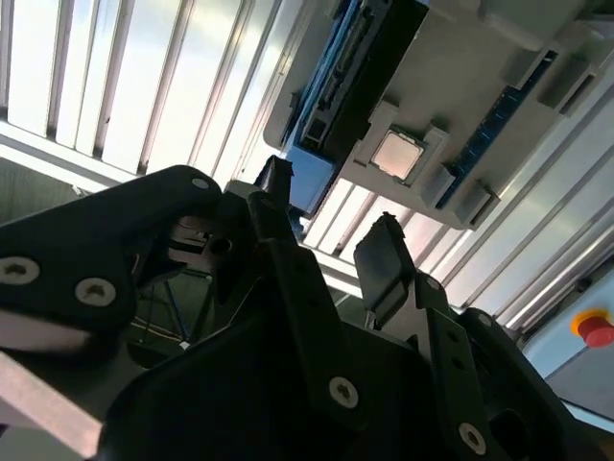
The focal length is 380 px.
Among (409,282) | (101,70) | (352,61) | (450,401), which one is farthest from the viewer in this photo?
(101,70)

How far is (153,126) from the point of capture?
0.323 m

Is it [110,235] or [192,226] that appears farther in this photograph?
[192,226]

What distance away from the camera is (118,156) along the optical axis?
13.27 inches

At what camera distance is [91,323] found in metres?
0.060

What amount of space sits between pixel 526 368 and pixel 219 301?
8.3 centimetres

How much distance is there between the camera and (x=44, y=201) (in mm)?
1332

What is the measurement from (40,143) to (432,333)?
0.369 metres

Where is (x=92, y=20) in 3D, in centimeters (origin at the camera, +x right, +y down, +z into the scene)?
(-15.9, -15.6, 28.2)

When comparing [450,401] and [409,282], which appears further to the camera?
[409,282]

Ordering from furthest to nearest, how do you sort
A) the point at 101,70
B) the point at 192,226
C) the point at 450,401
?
1. the point at 101,70
2. the point at 192,226
3. the point at 450,401

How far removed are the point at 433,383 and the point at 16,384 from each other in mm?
75

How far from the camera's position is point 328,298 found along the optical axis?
0.274 ft

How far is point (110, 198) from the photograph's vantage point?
0.085 m

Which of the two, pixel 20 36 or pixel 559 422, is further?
pixel 20 36

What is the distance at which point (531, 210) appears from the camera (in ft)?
1.159

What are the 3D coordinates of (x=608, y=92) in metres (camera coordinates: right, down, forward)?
(0.239, -0.107, 0.296)

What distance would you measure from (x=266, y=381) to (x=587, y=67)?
31.0 centimetres

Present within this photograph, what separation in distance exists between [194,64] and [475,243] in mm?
303

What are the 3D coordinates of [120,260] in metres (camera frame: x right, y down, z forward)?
(-0.035, 0.006, 0.072)

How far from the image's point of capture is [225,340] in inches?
2.83

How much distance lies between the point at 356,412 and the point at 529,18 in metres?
0.159

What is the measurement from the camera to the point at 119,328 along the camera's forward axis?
62 mm
